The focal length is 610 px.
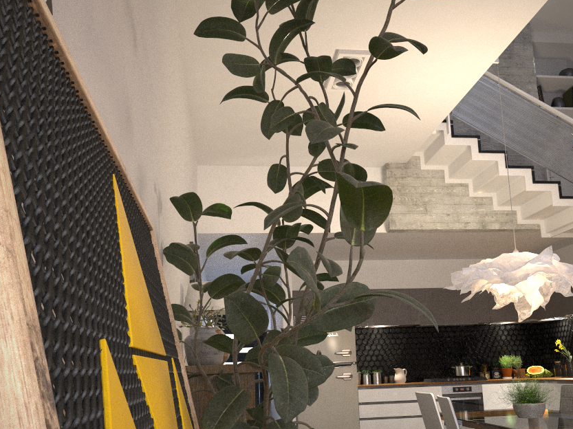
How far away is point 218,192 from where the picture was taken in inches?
285

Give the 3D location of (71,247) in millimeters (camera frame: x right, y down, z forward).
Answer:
(-223, 34, 642)

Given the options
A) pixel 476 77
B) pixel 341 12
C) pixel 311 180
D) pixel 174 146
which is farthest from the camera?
pixel 476 77

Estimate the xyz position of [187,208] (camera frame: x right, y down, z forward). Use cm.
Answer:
(-46, -3, 287)

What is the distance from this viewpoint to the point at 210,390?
2.41 m

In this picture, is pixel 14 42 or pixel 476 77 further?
pixel 476 77

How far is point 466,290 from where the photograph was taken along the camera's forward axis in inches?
200

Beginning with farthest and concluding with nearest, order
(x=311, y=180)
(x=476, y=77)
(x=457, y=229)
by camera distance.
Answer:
(x=457, y=229) → (x=476, y=77) → (x=311, y=180)

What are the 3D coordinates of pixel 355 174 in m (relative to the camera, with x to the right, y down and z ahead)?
(0.24, -0.13, 2.10)

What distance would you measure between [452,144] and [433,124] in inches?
18.1

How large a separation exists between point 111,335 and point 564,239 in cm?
831

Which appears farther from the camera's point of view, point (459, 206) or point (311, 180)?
point (459, 206)

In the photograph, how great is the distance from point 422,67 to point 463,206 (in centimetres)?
270

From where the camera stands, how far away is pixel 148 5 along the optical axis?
2548 millimetres

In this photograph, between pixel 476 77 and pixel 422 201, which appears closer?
pixel 476 77

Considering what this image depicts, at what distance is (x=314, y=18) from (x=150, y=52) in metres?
2.06

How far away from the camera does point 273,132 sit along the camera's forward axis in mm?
2197

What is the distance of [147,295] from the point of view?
4.13ft

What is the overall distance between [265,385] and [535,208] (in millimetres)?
6026

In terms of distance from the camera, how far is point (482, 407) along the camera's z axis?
8157mm

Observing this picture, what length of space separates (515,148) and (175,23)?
4.09 meters

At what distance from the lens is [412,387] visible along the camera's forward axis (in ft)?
26.7

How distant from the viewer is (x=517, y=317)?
8791 millimetres
